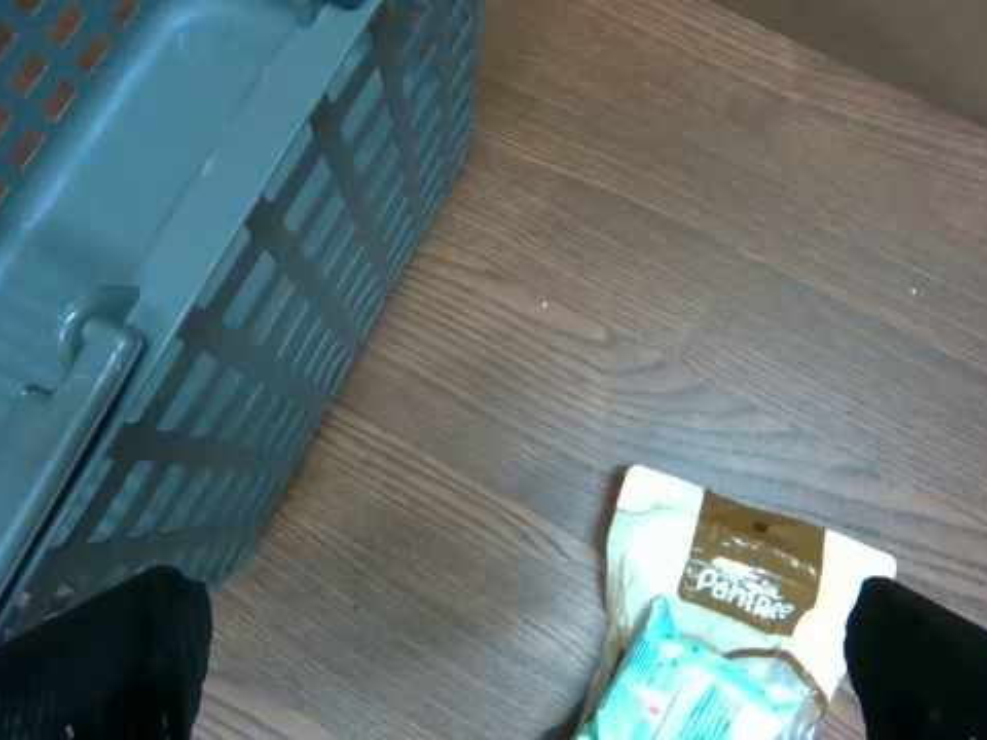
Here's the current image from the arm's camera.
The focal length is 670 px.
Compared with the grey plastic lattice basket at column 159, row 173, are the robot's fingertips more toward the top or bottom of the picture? bottom
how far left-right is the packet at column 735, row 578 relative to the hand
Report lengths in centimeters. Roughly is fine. right: 11 cm
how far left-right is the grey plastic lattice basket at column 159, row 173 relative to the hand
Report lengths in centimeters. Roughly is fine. left: 23 cm
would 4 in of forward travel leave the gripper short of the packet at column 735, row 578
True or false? true
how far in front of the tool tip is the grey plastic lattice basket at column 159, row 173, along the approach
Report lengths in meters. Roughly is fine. 0.36 m
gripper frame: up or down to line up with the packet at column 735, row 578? down
